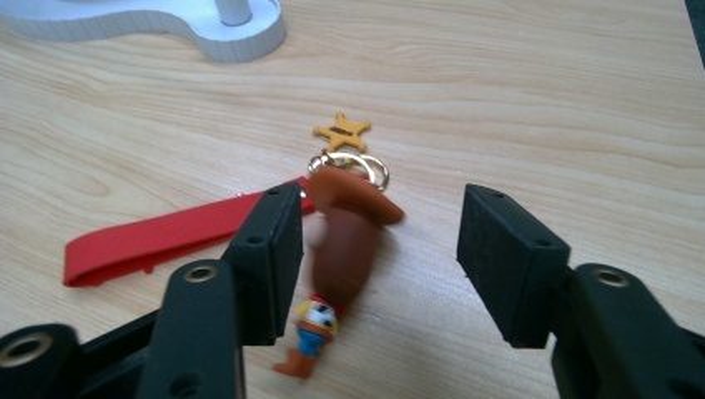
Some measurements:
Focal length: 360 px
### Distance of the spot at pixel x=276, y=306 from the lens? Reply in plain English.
That's 7.8 cm.

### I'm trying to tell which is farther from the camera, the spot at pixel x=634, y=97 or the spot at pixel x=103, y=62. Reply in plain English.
The spot at pixel x=103, y=62 is deeper.

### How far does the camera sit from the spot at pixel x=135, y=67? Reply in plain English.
Around 22.6 cm.

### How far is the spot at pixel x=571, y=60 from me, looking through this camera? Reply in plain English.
The camera is 21.7 cm from the spot at pixel x=571, y=60.

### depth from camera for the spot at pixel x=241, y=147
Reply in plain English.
Around 18.5 cm.

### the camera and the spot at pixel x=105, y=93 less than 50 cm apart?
Yes

